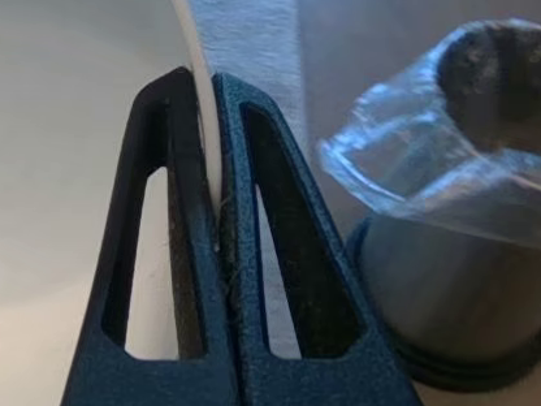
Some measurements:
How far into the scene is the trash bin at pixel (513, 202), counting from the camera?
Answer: 682 millimeters
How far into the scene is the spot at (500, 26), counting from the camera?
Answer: 785 millimeters
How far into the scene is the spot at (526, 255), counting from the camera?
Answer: 757 millimeters
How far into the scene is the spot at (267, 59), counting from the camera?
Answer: 1151 millimeters
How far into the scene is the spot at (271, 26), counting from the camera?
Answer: 1194 millimeters
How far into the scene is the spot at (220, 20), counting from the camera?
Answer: 1182 millimeters
